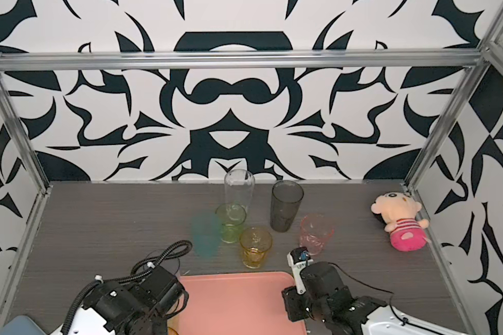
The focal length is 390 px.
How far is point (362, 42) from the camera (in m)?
0.947
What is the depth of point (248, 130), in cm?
114.6
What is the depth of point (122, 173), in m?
1.267
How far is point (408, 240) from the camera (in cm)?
103.2
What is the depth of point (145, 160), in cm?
122.6
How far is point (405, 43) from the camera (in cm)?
95.9
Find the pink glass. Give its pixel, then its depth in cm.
(314, 235), 110.6 cm
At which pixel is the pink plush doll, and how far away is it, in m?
(407, 233), 1.033 m
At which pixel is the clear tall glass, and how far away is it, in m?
(238, 184), 1.104 m
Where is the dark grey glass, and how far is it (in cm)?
(285, 202), 104.8 cm
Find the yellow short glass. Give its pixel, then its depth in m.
(253, 242), 1.034 m
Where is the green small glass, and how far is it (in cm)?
(231, 217), 113.1 cm
